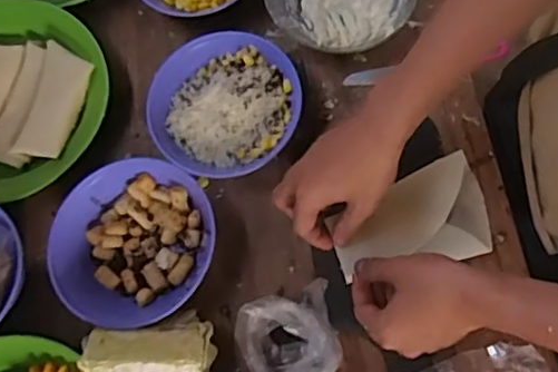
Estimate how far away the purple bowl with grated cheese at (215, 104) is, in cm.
61.5
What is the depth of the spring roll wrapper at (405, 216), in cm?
59.4
